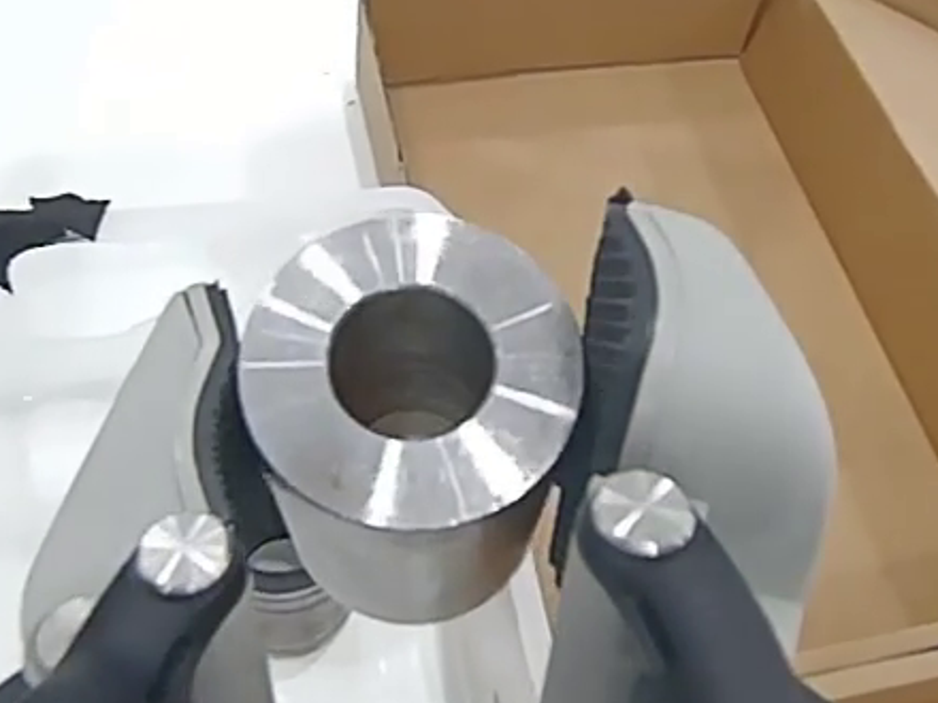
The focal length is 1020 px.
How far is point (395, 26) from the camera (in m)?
0.465
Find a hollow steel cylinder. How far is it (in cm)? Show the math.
Location: (399, 488)
Opposite edges: (239, 351), (554, 470)
Span in pixels = sqrt((554 - 239)^2 + (470 - 351)^2) = 337 px
Physical span: about 3.7 cm
Depth = focal length * physical span / span in pixels = 1020 * 3.7 / 337 = 11.2 cm
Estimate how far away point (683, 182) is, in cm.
48.1
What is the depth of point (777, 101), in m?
0.502
